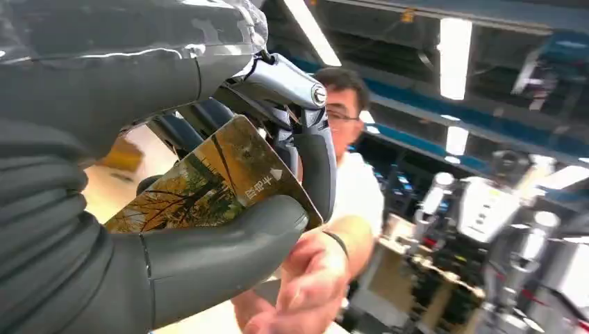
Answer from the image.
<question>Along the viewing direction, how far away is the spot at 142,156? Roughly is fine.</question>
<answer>About 88 cm.</answer>
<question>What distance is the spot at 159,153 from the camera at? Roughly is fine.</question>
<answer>About 85 cm.</answer>
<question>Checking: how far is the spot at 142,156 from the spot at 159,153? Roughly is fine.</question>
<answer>About 7 cm.</answer>
